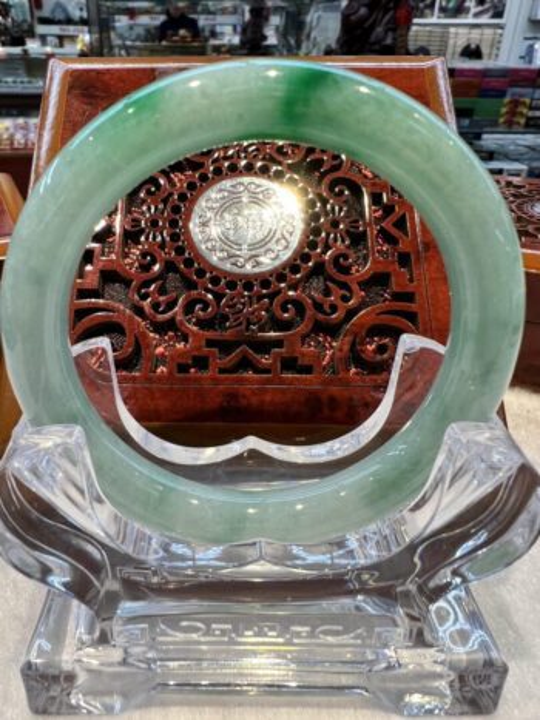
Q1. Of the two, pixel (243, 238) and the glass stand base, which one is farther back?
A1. pixel (243, 238)

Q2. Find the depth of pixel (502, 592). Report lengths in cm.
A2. roughly 18.5 cm

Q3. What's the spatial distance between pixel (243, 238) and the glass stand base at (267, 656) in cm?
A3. roughly 8.5 cm

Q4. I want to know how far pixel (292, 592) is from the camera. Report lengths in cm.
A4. roughly 16.5 cm

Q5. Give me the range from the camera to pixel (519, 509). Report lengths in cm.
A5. roughly 15.3 cm

